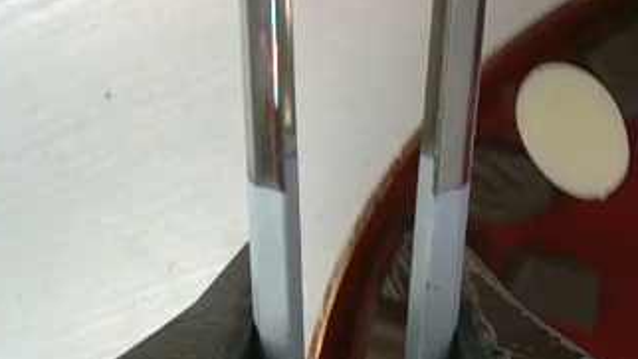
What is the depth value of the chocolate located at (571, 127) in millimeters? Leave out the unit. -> 239
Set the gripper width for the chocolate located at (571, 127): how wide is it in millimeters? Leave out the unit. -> 28
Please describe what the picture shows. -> Two gripper fingers extend over a white surface and the edge of a red, round-rimmed dish holding a cream oval piece and several dark brown pieces.
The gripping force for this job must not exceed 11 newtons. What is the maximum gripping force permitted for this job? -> The maximum permitted gripping force is 11 newtons.
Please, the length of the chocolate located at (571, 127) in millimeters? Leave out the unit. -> 40
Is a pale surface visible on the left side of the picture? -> Yes, it is.
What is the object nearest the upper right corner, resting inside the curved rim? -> A cream-coloured oval piece
